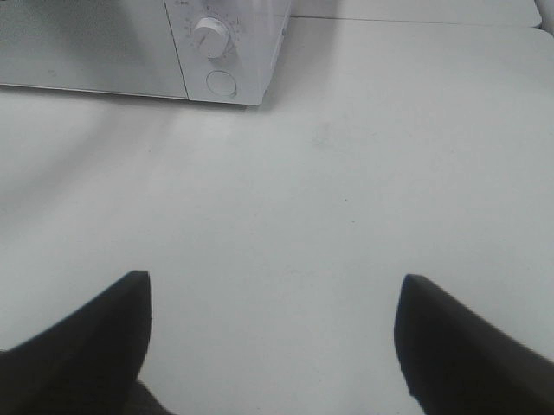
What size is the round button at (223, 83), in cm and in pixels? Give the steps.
Physical size: about 3.4 cm
Edges: (207, 83), (235, 83)
Apparent size = 235 - 207 = 28 px
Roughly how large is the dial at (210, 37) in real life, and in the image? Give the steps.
Physical size: about 3.8 cm
Edges: (198, 50), (223, 24)
Apparent size = sqrt((223 - 198)^2 + (50 - 24)^2) = 36 px
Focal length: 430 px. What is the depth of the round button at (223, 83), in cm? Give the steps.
Depth = focal length * physical size / apparent size = 430 * 3.4 / 28 = 52.2 cm
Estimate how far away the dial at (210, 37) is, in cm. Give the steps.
Depth = focal length * physical size / apparent size = 430 * 3.8 / 36 = 45.4 cm
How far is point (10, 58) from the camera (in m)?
0.523
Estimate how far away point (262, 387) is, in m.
0.332
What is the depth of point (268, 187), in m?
0.459
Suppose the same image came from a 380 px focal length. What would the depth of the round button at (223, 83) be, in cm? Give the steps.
Depth = focal length * physical size / apparent size = 380 * 3.4 / 28 = 46.1 cm
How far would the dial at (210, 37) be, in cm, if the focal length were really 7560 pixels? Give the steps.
Depth = focal length * physical size / apparent size = 7560 * 3.8 / 36 = 798.0 cm
